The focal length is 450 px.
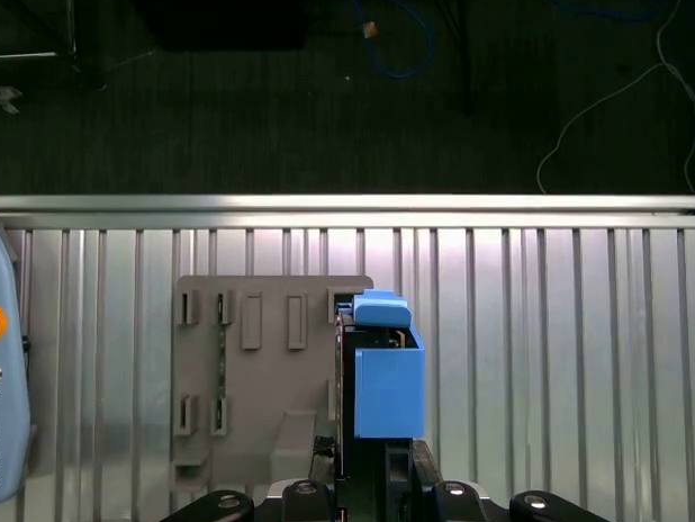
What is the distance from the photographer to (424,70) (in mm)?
1336

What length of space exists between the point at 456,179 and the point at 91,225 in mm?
1049

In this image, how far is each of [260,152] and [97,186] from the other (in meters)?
0.483

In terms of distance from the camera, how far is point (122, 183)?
1.283m

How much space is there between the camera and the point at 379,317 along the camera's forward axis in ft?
0.427

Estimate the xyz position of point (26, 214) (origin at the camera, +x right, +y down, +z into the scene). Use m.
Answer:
(-0.348, -0.051, 0.476)

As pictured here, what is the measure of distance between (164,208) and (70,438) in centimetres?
26.2

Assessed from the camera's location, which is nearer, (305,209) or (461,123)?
(305,209)

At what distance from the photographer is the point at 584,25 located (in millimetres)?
1374

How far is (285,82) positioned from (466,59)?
0.549 m

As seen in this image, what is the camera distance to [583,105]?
4.430 feet

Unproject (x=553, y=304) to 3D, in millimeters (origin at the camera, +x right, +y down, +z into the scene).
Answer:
(226, 48, 487)

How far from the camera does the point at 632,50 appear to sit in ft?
4.506

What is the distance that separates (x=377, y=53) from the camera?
1.334m

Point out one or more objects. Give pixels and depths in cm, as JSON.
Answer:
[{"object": "disk", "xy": [388, 381], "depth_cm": 12.0}]

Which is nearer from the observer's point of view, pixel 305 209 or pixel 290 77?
pixel 305 209

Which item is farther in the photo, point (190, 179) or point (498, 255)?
point (190, 179)

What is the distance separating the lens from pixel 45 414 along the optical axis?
0.459 meters
